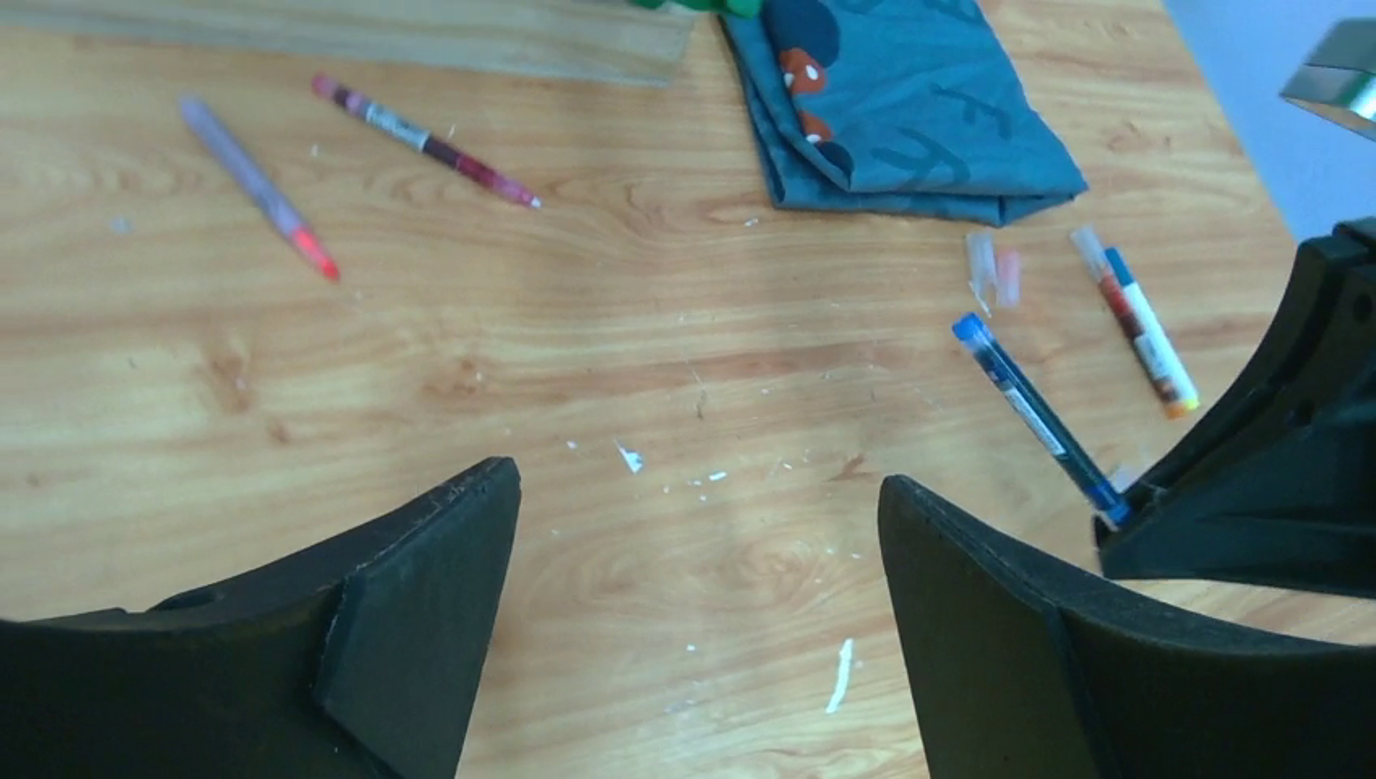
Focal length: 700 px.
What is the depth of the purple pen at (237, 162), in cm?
31.8
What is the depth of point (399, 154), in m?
0.339
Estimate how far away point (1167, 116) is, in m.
0.599
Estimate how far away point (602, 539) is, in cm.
30.4
